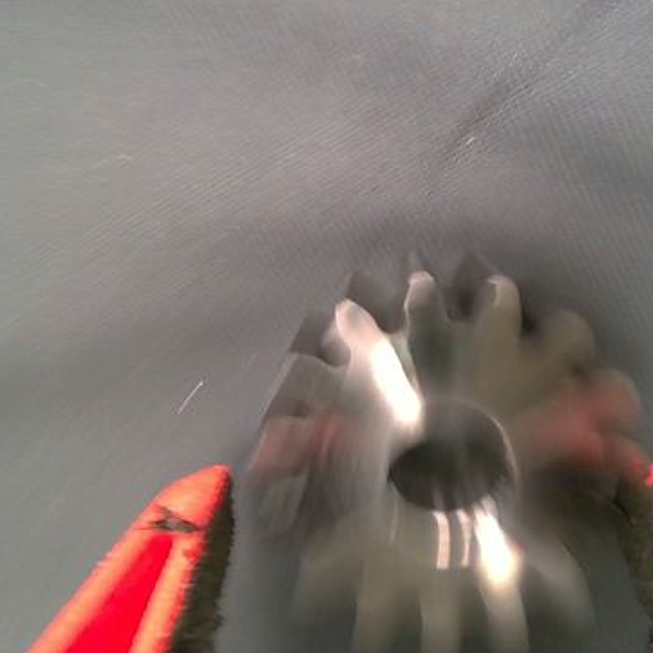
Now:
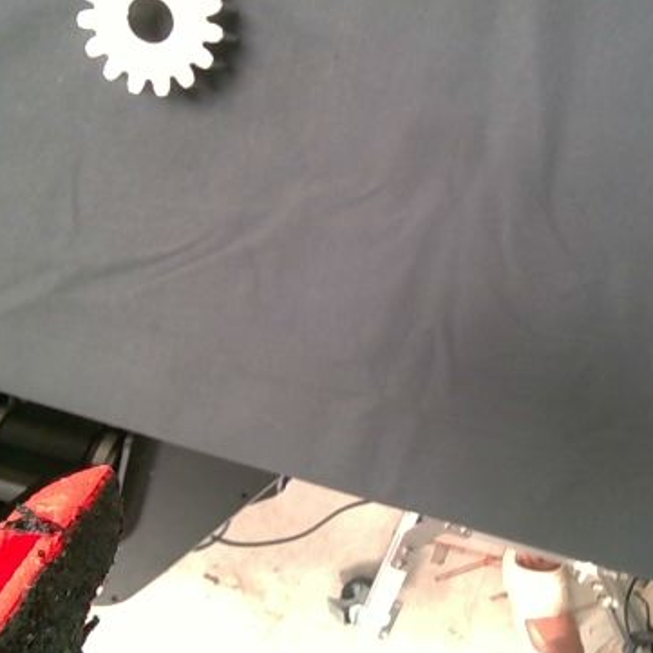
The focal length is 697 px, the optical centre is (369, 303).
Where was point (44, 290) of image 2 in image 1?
out of view
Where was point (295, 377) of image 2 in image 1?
out of view
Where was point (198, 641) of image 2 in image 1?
out of view
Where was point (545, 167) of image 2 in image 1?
out of view
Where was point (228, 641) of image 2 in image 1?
out of view
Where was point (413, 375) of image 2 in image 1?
out of view
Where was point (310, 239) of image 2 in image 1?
out of view
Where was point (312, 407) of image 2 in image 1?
out of view
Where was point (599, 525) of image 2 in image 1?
out of view
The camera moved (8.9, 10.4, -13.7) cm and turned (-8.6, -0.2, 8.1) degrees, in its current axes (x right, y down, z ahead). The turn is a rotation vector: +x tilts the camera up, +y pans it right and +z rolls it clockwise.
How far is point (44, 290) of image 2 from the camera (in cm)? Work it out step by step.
Match in image 1: out of view, so can't triangulate
Depth ≈ 29.4 cm
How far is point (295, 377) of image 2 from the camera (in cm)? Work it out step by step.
Match in image 1: out of view, so can't triangulate
Depth ≈ 31.0 cm
